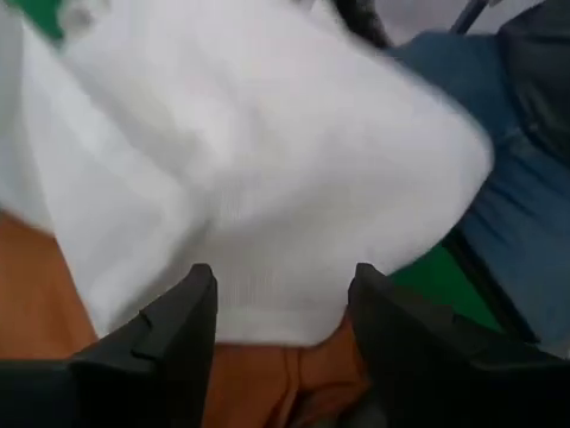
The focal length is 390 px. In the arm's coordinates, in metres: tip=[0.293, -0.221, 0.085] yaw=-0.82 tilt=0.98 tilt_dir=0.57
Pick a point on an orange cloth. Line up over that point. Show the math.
Orange cloth: at (278, 386)
Spot straight below the gripper: (240, 337)
Error right in the image ≈ 0.018 m
Error up in the image ≈ -0.016 m
Image right, in the arm's axes = (cos(yaw), sin(yaw)) = (cos(-0.82), sin(-0.82)) = (0.682, -0.731)
Image up, in the arm's axes = (-sin(yaw), cos(yaw)) = (0.731, 0.682)
Move = error right × image right + error up × image up = 0.018 × (0.682, -0.731) + (-0.016) × (0.731, 0.682) = (0.001, -0.024) m
New position = tip + move = (0.293, -0.221) + (0.001, -0.024) = (0.294, -0.245) m
Length of the move = √(0.001² + (-0.024)²) = 0.024 m
Already lined up (within 0.02 m)? 0.024 ≥ 0.02, so no
